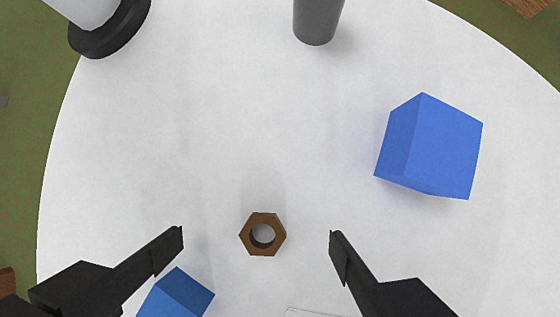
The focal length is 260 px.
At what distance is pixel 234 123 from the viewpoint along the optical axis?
0.168 m

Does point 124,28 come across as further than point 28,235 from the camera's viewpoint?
No

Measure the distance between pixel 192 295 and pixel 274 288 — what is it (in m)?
0.056

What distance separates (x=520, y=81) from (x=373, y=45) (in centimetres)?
16.8

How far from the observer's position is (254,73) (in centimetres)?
17.0

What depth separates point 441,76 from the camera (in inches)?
6.54

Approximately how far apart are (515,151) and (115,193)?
0.341 metres

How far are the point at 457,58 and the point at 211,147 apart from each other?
0.690ft

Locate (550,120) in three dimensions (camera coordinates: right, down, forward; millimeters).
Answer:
(291, -39, 160)

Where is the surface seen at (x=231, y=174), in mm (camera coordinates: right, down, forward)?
(-32, 10, 166)

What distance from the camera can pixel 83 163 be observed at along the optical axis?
17.0cm

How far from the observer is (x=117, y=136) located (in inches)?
6.71

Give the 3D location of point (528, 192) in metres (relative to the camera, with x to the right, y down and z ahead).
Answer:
(0.234, 0.033, 0.158)

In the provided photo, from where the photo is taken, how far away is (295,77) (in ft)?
0.554

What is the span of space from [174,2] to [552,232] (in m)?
0.441

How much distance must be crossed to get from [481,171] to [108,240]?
0.306m

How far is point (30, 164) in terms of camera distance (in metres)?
0.815

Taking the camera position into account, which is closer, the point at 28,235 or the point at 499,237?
the point at 499,237

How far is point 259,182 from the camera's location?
6.51 inches

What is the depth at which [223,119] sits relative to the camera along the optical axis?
0.553ft
